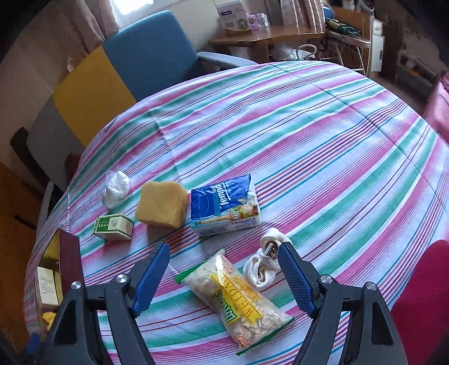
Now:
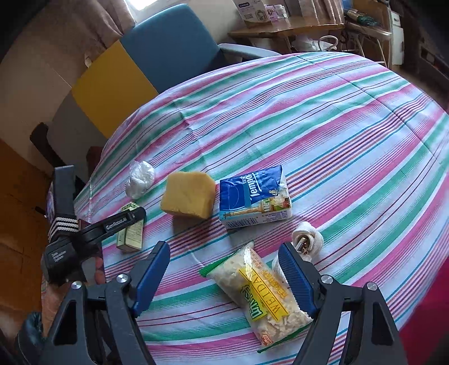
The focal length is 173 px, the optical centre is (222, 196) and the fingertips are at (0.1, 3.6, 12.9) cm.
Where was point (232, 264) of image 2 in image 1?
[205, 271]
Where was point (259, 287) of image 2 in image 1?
[231, 291]
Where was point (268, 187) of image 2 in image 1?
[237, 196]
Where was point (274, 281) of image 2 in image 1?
[246, 286]
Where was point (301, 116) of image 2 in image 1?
[272, 125]
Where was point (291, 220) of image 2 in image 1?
[261, 226]
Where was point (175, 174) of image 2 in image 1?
[149, 184]
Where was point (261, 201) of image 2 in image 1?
[230, 209]
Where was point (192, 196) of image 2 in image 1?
[164, 206]
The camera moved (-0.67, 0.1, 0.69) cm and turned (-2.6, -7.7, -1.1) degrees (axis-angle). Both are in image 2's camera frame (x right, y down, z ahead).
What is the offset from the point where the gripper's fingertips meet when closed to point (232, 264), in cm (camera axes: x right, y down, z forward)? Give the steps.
In image 1: (205, 271)
Lens distortion: small
With the camera's turn undone = (205, 271) rotated by (2.6, 7.7, 1.1) degrees = (227, 261)
Shift in x = 227 - 232 = -5 px, too small to triangulate
Depth by eye ~ 14.9 cm
Right of the camera ~ 0.9 cm
Down from the camera ~ 6.2 cm
From the fingertips = (right, down, depth) - fingertips = (0.9, 6.2, 14.9) - (0.1, 3.6, 12.9) = (0.8, 2.6, 2.0) cm
Between the fingers? no
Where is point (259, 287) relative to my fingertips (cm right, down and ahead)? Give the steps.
In image 1: (231, 291)
Lens distortion: too large to triangulate
Depth by eye ~ 12.5 cm
Right of the camera ~ 3.0 cm
Down from the camera ~ 7.4 cm
From the fingertips = (right, down, depth) - fingertips = (3.0, 7.4, 12.5) - (0.1, 3.6, 12.9) = (2.9, 3.8, -0.4) cm
Between the fingers? no
